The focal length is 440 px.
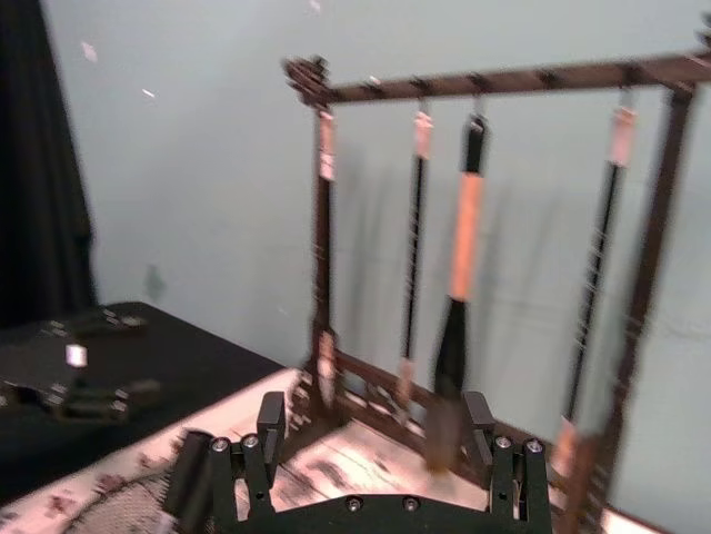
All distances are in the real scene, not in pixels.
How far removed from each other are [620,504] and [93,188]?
3.520 feet

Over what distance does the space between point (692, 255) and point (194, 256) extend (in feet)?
2.215

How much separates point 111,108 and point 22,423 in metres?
0.607

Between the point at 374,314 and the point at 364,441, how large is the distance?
14.1cm

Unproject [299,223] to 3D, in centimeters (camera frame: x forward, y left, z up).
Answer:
(57.6, 7.0, 5.8)

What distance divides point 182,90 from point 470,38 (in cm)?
47.8

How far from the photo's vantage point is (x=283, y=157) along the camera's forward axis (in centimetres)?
57.3

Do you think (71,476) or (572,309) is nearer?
(572,309)

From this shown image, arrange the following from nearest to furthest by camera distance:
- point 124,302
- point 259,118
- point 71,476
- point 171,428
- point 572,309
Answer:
1. point 572,309
2. point 71,476
3. point 171,428
4. point 259,118
5. point 124,302

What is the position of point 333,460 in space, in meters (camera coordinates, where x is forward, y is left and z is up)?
(0.440, 0.019, -0.194)

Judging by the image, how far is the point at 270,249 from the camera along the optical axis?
0.621 m

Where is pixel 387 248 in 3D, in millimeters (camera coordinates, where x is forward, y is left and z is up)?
(491, -38, 21)

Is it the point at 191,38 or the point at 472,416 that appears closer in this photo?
the point at 472,416

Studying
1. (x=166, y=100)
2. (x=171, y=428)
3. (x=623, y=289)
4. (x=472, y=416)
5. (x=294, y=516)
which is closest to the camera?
(x=294, y=516)

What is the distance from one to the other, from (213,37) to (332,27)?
22.4 cm

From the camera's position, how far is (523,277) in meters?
0.397

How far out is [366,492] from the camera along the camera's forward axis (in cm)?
40.6

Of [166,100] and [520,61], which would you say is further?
[166,100]

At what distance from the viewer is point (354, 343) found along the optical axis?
1.797 feet

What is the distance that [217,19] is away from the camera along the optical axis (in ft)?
1.987

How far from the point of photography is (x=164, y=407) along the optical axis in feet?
1.734

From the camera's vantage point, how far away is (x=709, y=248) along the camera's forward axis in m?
0.308

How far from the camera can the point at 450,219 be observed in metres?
0.437
